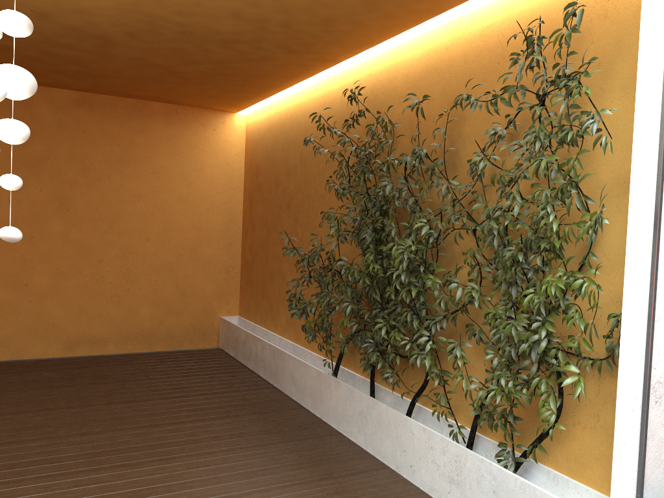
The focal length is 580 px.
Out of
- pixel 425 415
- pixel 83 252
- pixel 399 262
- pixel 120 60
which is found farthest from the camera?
pixel 83 252

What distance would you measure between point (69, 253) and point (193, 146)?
6.26 feet

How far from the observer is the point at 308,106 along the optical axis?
5.72 m

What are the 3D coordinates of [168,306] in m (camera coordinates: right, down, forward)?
(-2.00, 0.70, 7.04)

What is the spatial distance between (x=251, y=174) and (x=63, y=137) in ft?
7.05

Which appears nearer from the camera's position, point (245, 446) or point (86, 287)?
point (245, 446)

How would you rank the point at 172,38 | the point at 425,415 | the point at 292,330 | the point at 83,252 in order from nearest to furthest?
the point at 425,415 → the point at 172,38 → the point at 292,330 → the point at 83,252

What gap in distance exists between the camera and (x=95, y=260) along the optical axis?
6.63 meters

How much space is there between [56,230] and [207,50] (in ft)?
9.95

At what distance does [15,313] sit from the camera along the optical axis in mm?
6278

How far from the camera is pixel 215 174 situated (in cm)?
722

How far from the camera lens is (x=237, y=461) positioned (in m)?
3.85

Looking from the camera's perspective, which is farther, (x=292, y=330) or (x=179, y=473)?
(x=292, y=330)

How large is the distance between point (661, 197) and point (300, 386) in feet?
11.8

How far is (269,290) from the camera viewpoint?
21.5 feet

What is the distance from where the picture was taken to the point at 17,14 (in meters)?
2.08

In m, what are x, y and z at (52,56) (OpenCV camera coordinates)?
(-2.47, -1.70, 5.08)

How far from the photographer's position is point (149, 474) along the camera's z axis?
3.59 meters

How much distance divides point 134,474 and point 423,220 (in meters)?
2.37

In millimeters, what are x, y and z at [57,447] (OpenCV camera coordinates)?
(-1890, 1364, 3959)

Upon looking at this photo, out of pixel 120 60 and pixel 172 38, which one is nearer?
pixel 172 38

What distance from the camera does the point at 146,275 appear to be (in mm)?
6900

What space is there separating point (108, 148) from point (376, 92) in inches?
140
